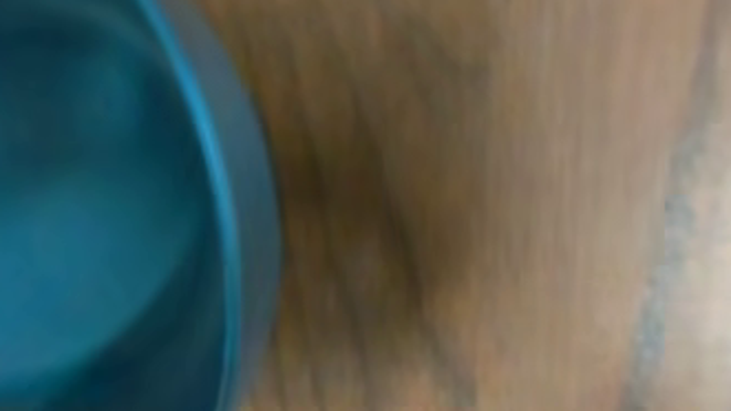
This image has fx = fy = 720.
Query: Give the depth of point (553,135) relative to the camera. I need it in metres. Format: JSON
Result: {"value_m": 0.161}
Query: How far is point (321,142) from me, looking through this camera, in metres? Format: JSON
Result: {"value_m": 0.174}
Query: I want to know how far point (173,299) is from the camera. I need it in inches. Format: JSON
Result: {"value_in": 7.4}
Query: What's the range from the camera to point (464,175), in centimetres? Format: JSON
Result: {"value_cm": 16.7}
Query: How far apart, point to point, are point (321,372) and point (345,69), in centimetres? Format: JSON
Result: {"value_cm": 7.6}
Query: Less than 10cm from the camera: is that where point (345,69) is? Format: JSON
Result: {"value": false}
